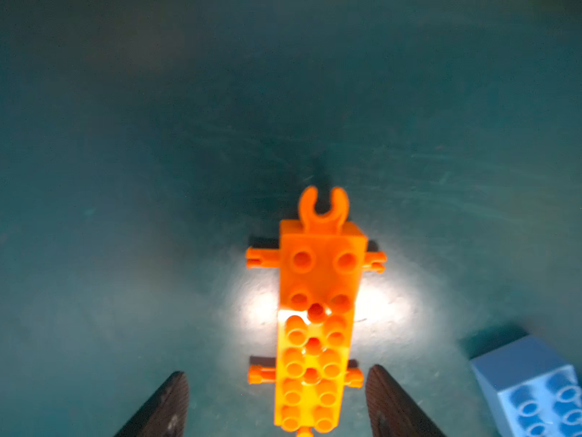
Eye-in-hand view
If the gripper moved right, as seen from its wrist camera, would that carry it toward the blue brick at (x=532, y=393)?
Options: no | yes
yes
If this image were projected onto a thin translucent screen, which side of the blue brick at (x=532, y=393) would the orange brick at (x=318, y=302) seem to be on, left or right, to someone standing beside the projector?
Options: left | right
left
